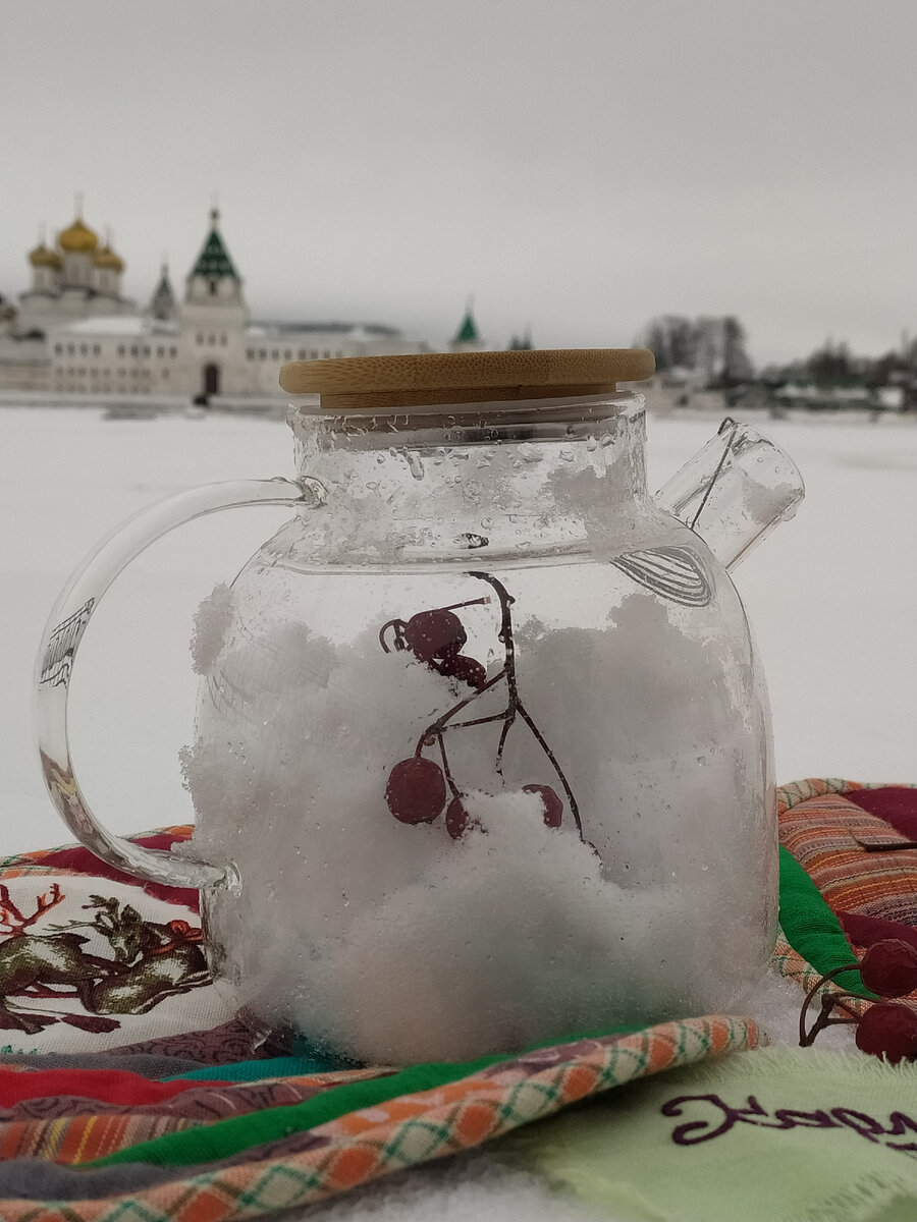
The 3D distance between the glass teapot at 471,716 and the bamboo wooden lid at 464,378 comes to 0.083 m.
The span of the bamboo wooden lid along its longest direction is 0.092 m.
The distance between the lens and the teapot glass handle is 0.537 m.
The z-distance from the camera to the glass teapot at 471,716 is 0.517 m.
